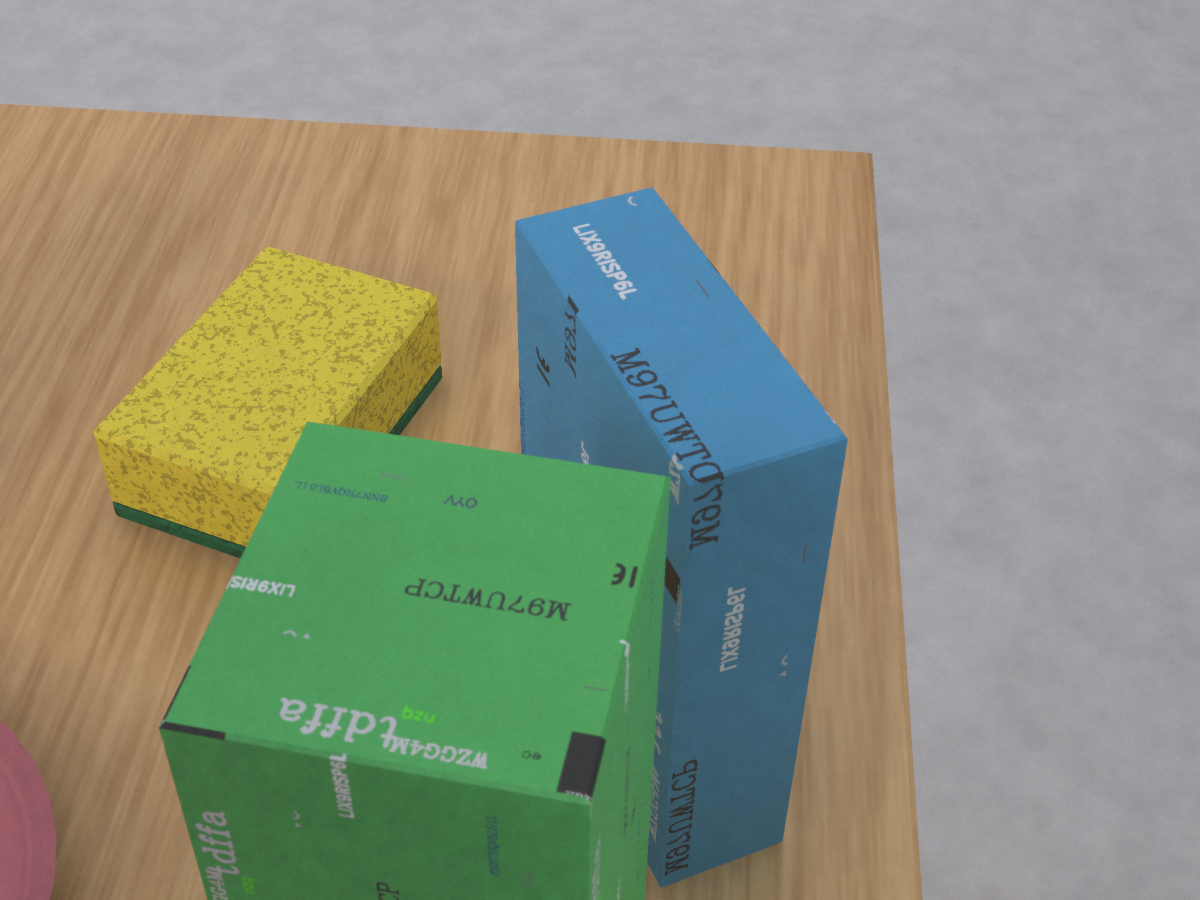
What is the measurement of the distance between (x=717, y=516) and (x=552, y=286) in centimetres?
7.6

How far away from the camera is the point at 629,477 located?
0.302m

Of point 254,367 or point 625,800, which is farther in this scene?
point 254,367

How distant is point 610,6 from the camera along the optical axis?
2328 mm

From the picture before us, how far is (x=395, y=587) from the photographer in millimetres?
283

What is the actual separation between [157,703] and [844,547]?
22.1cm

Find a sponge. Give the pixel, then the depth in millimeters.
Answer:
[263,392], 535 millimeters

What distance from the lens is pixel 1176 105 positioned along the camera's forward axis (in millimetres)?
2165

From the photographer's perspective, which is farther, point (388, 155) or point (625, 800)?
point (388, 155)

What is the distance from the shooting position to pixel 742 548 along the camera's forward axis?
0.365 m

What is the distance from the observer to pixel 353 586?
283 mm

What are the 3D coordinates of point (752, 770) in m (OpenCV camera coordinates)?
(0.039, 0.083, 0.429)

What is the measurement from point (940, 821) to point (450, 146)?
0.871m

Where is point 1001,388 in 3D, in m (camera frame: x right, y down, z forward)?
(0.425, -0.065, 1.763)

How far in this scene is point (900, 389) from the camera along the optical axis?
5.773 feet

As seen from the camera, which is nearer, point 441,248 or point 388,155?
point 441,248

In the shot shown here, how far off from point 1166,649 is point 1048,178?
2.428 ft

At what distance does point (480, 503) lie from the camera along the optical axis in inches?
11.70
